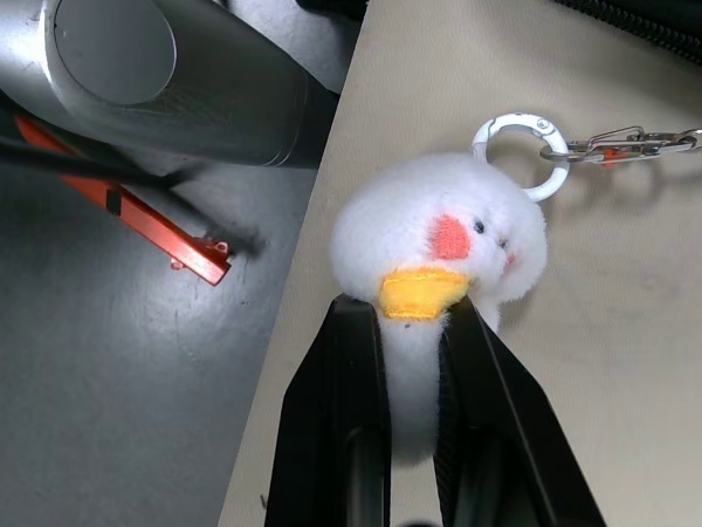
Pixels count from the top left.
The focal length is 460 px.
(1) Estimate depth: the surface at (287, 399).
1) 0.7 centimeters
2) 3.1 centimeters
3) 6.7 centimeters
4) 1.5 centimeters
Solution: 3) 6.7 centimeters
